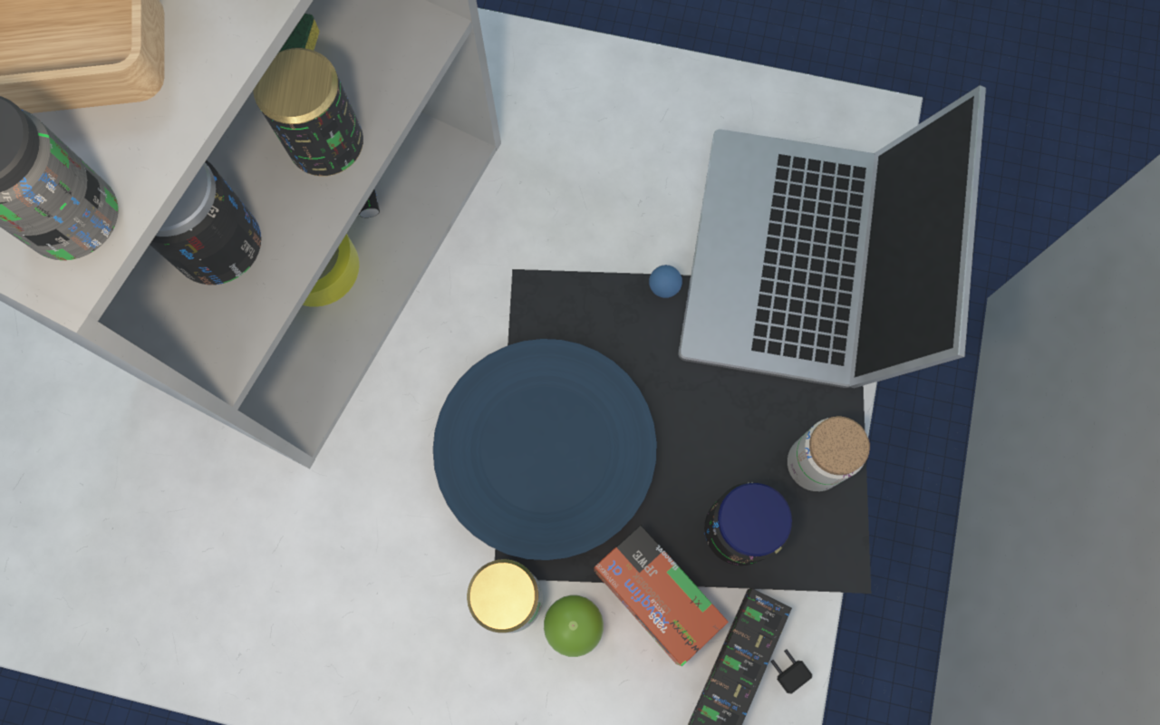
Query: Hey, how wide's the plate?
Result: Approximately 259 millimeters.
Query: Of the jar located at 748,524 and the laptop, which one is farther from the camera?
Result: The laptop is more distant.
